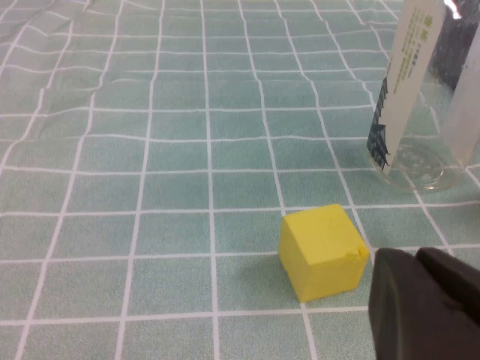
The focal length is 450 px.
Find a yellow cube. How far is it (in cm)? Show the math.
Pixel: (322, 251)
Edges: (313, 208), (334, 294)
Apparent size = sqrt((334 - 313)^2 + (294 - 208)^2) = 89 px
True size ≈ 4.8 cm
Depth = focal length * true size / apparent size = 450 * 4.8 / 89 = 24.3 cm
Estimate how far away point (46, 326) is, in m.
0.232
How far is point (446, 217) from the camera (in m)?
0.300
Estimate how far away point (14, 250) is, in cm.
26.8
